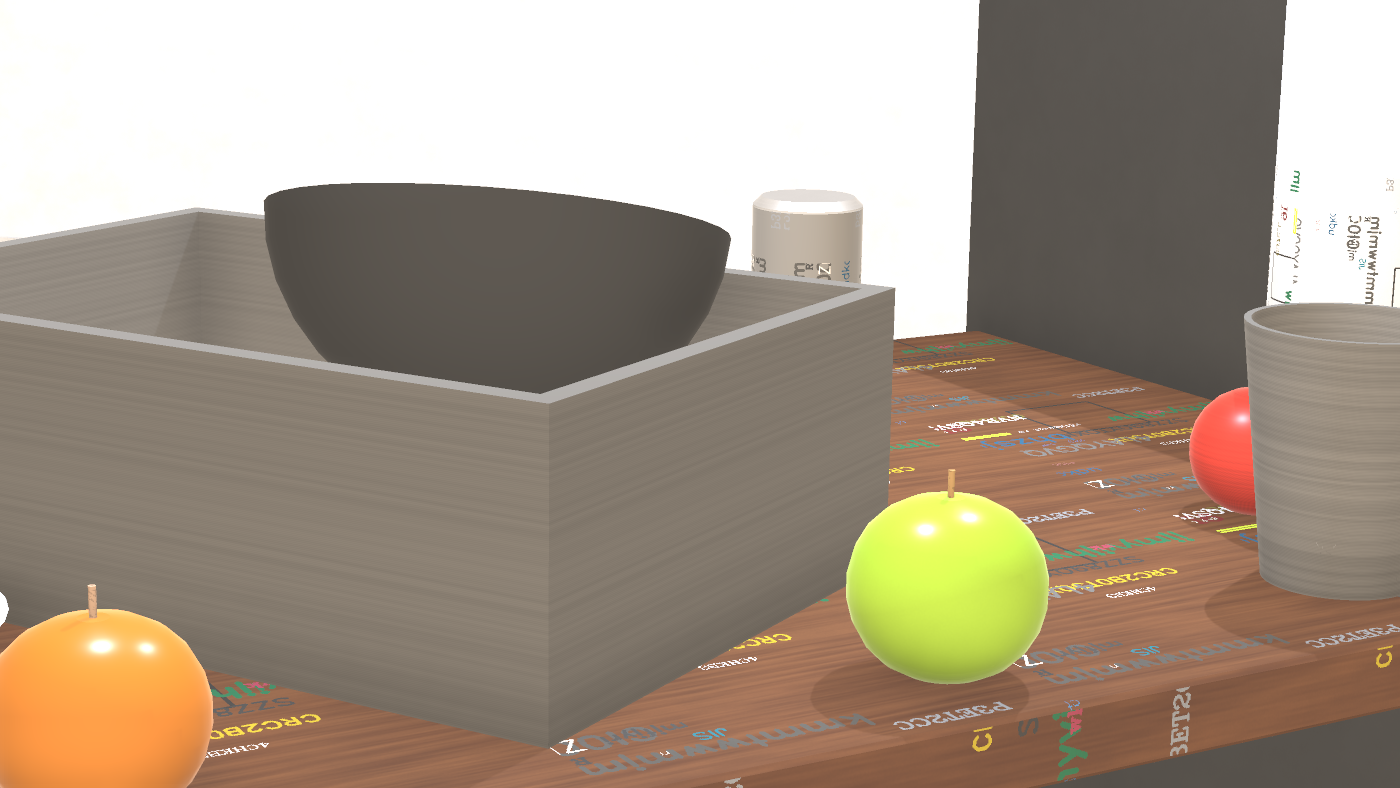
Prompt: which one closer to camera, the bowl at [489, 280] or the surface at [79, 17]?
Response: The bowl at [489, 280]

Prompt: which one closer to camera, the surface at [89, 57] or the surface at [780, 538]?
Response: The surface at [780, 538]

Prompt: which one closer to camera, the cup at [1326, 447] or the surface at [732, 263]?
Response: The cup at [1326, 447]

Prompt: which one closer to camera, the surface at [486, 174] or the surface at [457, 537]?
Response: The surface at [457, 537]

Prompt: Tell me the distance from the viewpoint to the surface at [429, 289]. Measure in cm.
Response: Approximately 92.9 centimetres

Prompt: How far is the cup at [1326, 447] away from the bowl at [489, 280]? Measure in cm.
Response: Approximately 34.7 centimetres

